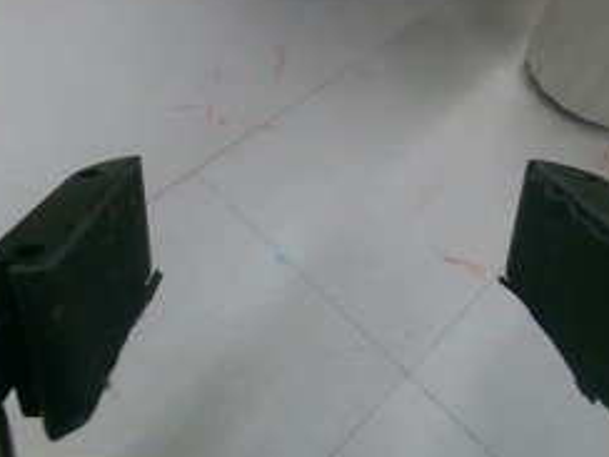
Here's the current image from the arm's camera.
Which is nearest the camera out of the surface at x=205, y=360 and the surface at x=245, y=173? That would be the surface at x=205, y=360.
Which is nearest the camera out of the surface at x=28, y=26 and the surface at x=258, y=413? That would be the surface at x=258, y=413.
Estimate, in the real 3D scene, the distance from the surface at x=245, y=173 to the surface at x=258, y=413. Close to 3 in.
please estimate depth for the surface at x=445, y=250 Approximately 7 in.
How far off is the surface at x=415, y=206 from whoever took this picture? Maybe 7 in.
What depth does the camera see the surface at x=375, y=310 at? 6 in from the camera.
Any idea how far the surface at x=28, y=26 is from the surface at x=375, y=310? Approximately 7 in.
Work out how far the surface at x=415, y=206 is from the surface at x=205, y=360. Just about 3 in.
